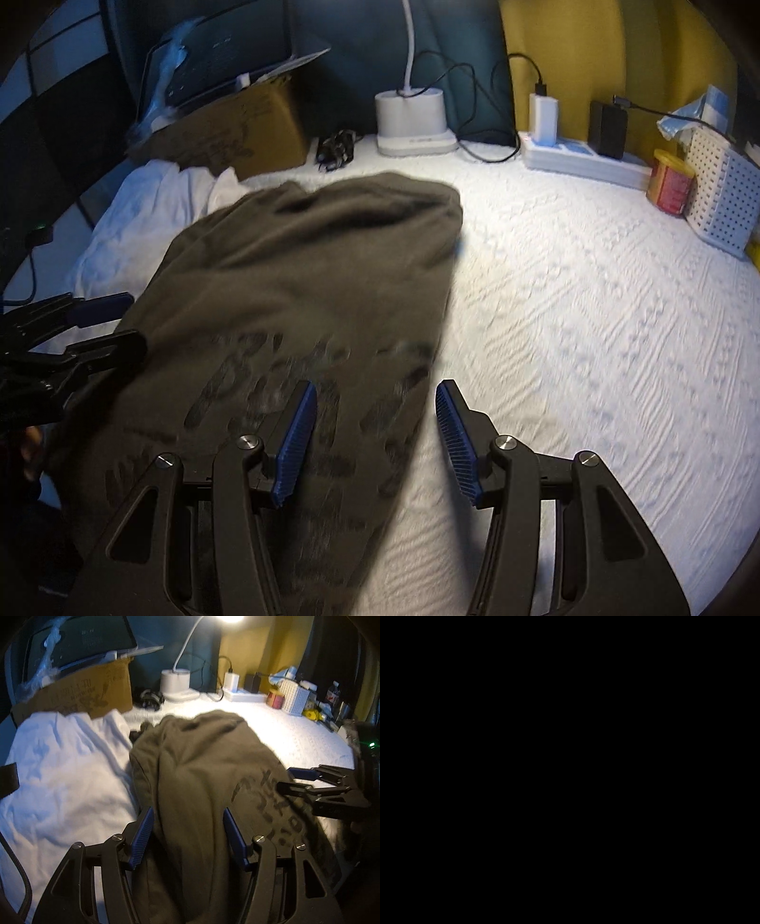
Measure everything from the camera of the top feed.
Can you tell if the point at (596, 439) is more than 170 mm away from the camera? no
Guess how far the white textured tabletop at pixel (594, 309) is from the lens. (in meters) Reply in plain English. The white textured tabletop at pixel (594, 309) sits 0.141 m from the camera.
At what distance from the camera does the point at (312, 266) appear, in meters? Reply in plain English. The camera sees the point at (312, 266) at a depth of 0.185 m.
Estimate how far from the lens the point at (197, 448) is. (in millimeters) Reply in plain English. From where the picture was taken, the point at (197, 448) is about 107 mm away.
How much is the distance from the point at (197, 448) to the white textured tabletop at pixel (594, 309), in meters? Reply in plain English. The distance separating the point at (197, 448) and the white textured tabletop at pixel (594, 309) is roughly 0.227 m.
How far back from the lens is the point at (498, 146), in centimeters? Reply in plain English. From the viewpoint of this photo, the point at (498, 146) is 32.2 cm away.
